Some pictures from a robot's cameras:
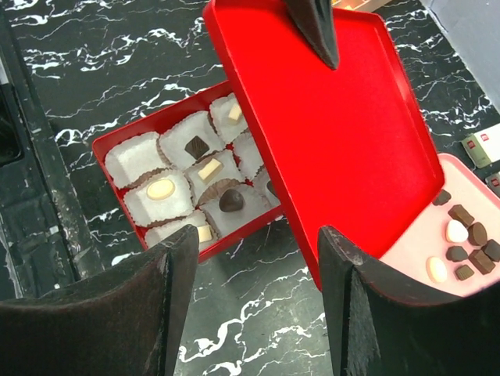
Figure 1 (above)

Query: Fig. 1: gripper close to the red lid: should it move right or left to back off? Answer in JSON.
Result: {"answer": "left"}
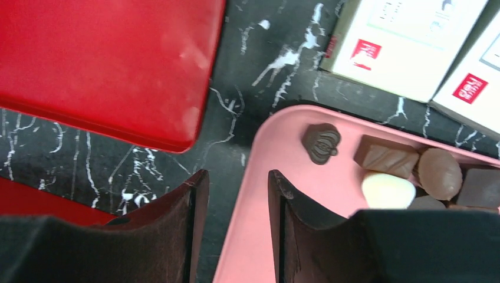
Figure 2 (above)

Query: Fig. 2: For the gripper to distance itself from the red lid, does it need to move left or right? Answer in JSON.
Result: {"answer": "right"}
